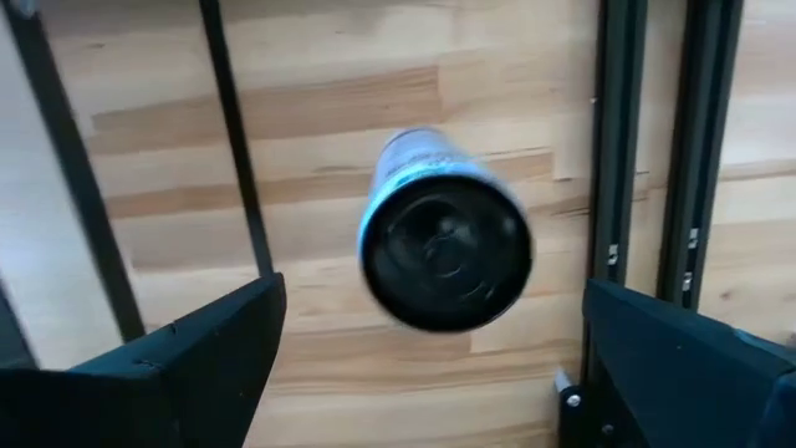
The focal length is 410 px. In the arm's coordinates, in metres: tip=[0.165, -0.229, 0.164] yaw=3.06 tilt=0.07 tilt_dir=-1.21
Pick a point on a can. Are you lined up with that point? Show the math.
Can: pixel (447, 254)
Where the gripper would land: (441, 264)
Error right in the picture ≈ 0.003 m
Error up in the picture ≈ 0.003 m
Picture right, in the arm's axes = (cos(yaw), sin(yaw)) = (cos(3.06), sin(3.06)) = (-0.997, 0.082)
Picture up, in the arm's axes = (-sin(yaw), cos(yaw)) = (-0.082, -0.997)
Move = error right × picture right + error up × picture up = 0.003 × (-0.997, 0.082) + 0.003 × (-0.082, -0.997) = (-0.003, -0.003) m
New position = tip + move = (0.165, -0.229) + (-0.003, -0.003) = (0.162, -0.232) m
Length of the move = √((-0.003)² + (-0.003)²) = 0.004 m
Lined up (within 0.02 m)? 0.004 < 0.02, so yes
